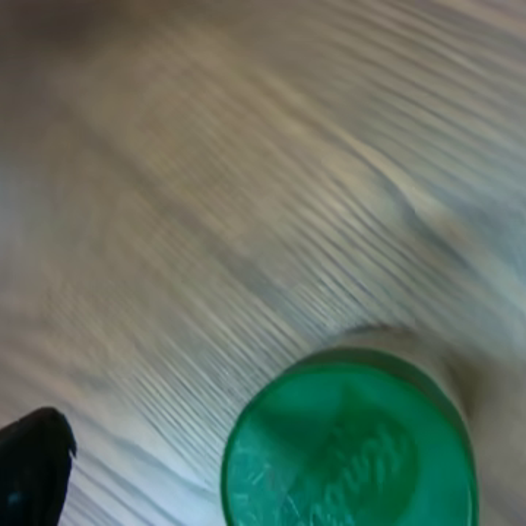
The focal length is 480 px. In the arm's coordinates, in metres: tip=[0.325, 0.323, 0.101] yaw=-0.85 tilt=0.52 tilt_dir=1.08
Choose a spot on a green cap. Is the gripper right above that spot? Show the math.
Green cap: pixel (348, 455)
Spot straight below the gripper: (333, 409)
Offset right in the picture ≈ 0.003 m
Offset up in the picture ≈ -0.010 m
Picture right, in the arm's axes = (cos(yaw), sin(yaw)) = (cos(-0.85), sin(-0.85)) = (0.660, -0.751)
Picture up, in the arm's axes = (-sin(yaw), cos(yaw)) = (0.751, 0.660)
Move = offset right × picture right + offset up × picture up = 0.003 × (0.660, -0.751) + (-0.010) × (0.751, 0.660) = (-0.006, -0.009) m
Target = tip + move = (0.325, 0.323) + (-0.006, -0.009) = (0.319, 0.314) m
Distance to move = √((-0.006)² + (-0.009)²) = 0.011 m
Lined up (within 0.02 m)? 0.011 < 0.02, so yes
